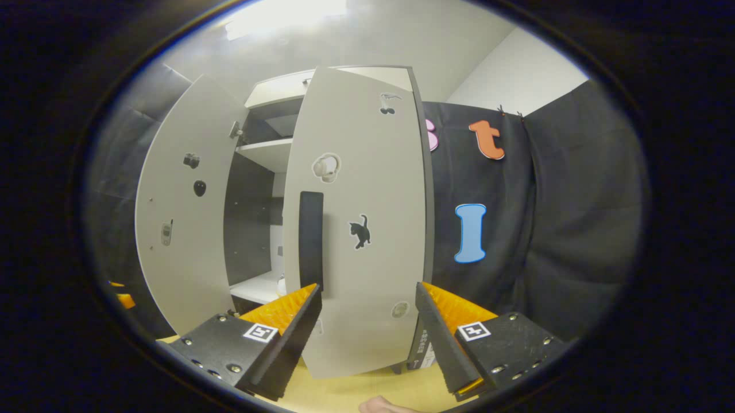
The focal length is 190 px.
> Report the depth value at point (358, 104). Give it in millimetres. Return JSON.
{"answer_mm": 308}
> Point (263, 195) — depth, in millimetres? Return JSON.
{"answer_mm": 609}
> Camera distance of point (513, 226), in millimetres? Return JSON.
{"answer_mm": 740}
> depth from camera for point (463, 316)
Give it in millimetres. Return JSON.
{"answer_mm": 82}
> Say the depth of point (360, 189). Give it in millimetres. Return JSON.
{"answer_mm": 296}
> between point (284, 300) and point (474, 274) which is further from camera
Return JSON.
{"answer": "point (474, 274)"}
